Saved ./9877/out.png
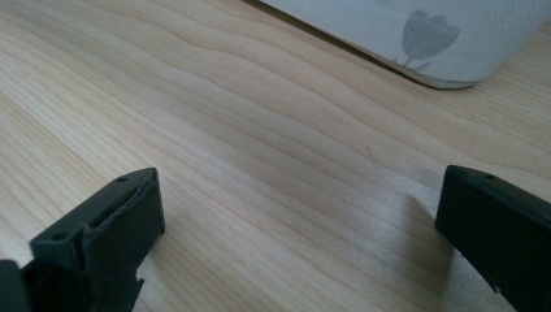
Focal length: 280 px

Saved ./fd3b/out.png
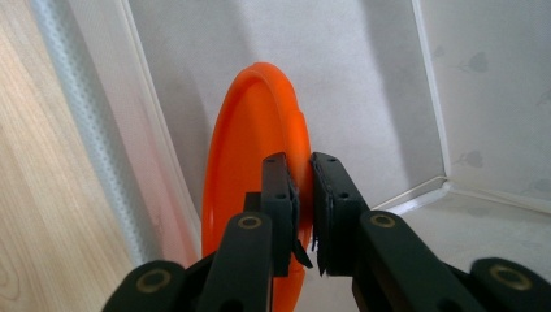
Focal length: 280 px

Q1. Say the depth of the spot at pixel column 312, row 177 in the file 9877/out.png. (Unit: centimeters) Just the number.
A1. 10.4

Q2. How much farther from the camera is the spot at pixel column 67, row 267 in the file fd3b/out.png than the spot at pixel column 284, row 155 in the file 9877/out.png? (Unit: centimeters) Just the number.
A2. 12.1

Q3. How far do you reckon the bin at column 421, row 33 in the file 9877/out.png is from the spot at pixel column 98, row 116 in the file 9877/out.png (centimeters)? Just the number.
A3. 13.1

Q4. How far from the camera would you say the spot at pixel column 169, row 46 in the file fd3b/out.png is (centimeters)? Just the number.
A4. 23.3

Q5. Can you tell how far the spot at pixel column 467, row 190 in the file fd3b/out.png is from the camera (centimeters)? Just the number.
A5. 29.4

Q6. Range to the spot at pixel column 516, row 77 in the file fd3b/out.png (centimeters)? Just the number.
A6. 22.7

